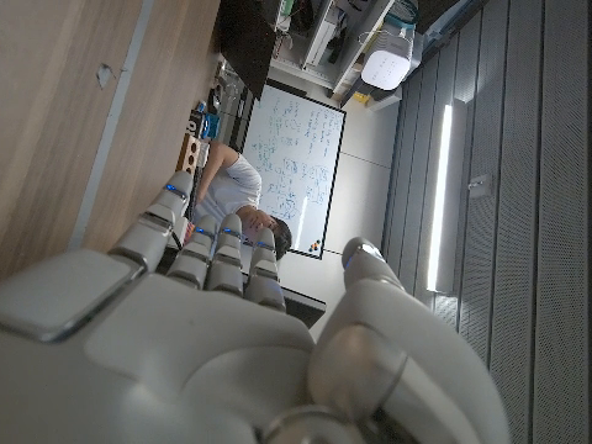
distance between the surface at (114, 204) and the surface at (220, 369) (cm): 26.7
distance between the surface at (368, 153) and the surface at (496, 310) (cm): 160.1
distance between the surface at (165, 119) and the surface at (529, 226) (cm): 166.9
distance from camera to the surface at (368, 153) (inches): 104.0
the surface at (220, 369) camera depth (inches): 2.2
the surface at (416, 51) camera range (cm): 230.9
